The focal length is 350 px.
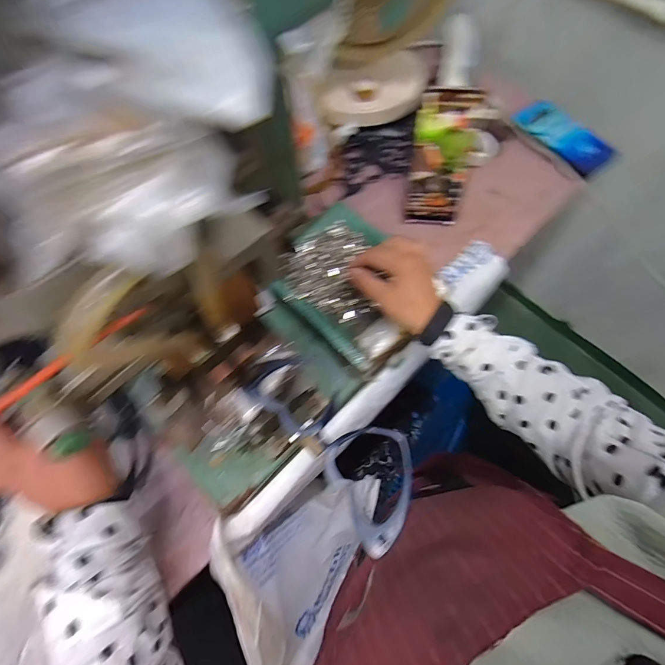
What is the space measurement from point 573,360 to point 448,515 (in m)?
1.194

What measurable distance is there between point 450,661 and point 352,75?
2.353ft

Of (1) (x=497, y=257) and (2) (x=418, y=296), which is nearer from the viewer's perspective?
(2) (x=418, y=296)

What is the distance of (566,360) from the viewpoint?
123.6 cm

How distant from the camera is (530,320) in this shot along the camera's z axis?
4.116 feet

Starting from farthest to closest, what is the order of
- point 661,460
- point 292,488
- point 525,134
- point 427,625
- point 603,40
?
point 603,40
point 525,134
point 292,488
point 661,460
point 427,625

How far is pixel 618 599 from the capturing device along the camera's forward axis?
7.09 inches

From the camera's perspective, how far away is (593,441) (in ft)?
0.974

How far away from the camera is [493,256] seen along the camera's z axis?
504mm

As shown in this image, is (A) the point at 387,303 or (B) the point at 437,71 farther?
(B) the point at 437,71

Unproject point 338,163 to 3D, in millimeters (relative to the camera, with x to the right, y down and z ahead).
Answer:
(9, -276, 573)

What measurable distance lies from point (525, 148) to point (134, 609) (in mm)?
771

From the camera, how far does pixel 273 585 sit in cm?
42.3

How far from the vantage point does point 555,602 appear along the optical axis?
0.194 metres

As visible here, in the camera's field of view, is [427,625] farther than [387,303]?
No

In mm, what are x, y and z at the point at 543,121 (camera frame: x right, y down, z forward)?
(346, -346, 577)

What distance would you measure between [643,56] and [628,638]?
0.964m

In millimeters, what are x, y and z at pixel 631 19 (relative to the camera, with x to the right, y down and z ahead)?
(562, -589, 663)

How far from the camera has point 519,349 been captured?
35.0 cm

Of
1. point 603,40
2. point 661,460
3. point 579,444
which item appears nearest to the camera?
point 661,460

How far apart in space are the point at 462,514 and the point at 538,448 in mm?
127

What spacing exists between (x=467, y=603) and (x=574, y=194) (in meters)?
0.581

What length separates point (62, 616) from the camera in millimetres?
262
